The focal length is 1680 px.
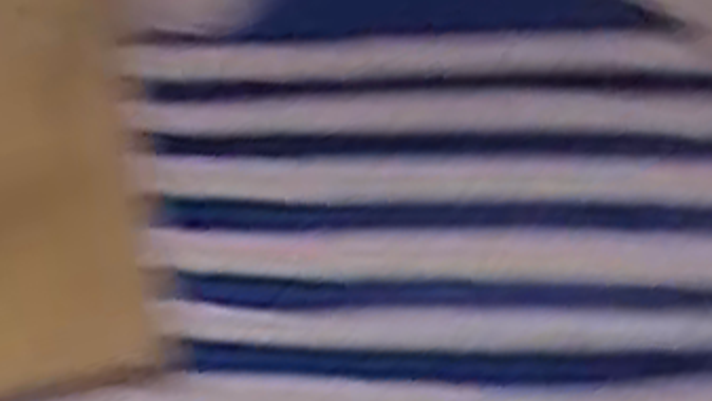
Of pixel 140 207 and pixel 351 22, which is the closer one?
pixel 140 207

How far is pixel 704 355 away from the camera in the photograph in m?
1.067

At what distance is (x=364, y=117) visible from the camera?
1295mm

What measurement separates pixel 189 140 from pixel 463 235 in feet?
0.738

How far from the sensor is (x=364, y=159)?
4.120 ft

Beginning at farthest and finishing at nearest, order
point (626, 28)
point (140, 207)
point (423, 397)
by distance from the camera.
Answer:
point (626, 28) > point (140, 207) > point (423, 397)

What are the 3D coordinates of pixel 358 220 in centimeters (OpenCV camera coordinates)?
(0.1, 1.4, 119.3)

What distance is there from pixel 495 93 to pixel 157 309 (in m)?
0.357

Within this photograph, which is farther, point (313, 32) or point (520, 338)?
point (313, 32)

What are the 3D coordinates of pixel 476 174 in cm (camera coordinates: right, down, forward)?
(8.7, -1.9, 124.2)

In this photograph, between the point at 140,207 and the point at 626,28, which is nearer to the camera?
the point at 140,207

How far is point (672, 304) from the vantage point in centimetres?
110.4

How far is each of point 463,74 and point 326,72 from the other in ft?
0.353

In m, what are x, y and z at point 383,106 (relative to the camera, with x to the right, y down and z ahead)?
(0.021, -0.072, 1.304)

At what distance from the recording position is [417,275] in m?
1.146

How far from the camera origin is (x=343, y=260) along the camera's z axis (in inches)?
45.58

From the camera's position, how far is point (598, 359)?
1069 mm

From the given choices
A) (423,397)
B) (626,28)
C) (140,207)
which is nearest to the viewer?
(423,397)

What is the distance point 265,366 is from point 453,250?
18.7cm

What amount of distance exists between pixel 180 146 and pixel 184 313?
192 millimetres

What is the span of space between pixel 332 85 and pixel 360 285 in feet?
0.789

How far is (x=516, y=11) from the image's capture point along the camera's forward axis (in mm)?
1397

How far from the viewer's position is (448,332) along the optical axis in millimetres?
1098
